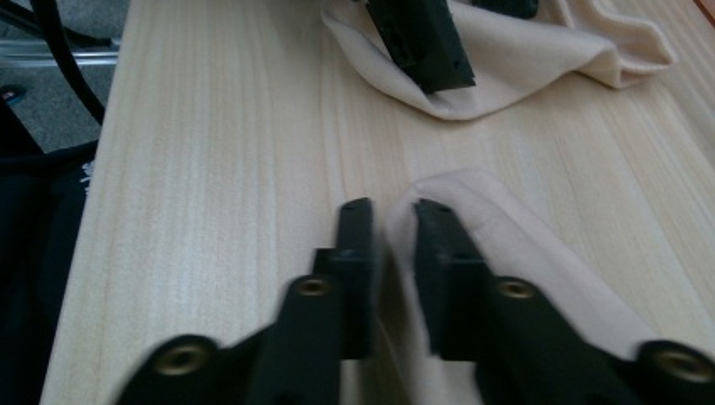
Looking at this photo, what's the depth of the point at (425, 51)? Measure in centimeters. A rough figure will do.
About 12 centimeters
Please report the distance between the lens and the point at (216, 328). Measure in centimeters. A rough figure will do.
About 10 centimeters
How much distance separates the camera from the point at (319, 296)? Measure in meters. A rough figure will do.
About 0.06 meters
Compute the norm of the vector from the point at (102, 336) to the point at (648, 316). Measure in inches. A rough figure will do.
About 6 inches
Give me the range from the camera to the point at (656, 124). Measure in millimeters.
About 144 millimeters
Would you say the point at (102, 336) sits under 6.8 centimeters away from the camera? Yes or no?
No
